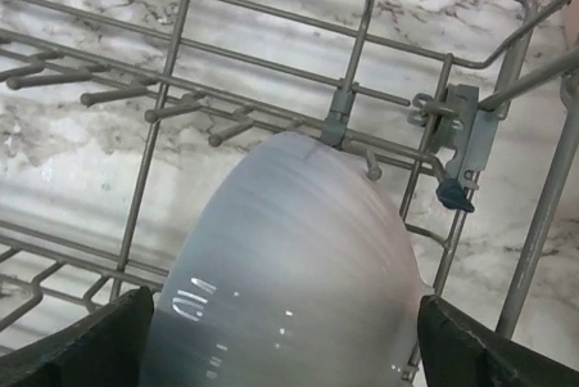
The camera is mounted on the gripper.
Euclidean distance to the white bowl near <283, 340> from fingertips:
1.3 cm
